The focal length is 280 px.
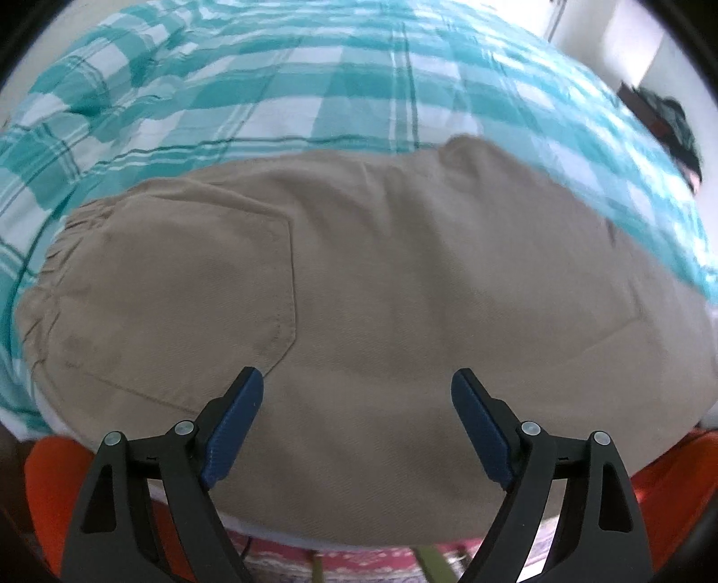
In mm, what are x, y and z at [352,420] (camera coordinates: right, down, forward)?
(-1, 53, 110)

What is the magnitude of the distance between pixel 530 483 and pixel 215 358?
0.423ft

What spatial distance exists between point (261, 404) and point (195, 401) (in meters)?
0.032

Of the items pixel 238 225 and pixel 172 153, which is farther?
pixel 172 153

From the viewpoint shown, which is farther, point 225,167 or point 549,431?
point 225,167

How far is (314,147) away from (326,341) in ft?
0.554

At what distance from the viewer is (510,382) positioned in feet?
0.393

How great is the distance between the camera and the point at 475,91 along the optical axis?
0.262m

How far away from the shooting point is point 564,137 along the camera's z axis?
0.807ft

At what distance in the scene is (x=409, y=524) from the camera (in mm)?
88

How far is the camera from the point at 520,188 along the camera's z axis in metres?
0.178

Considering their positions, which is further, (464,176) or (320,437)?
(464,176)

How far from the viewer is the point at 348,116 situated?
0.228 m

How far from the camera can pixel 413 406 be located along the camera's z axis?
11.4 centimetres

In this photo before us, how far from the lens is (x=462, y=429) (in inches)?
4.28

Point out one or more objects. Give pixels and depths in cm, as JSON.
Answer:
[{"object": "back pocket", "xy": [188, 292], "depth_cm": 12.8}]

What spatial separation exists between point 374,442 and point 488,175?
19.6 cm

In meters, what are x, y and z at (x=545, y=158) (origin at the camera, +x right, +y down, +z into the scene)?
(0.207, -0.149, 0.220)
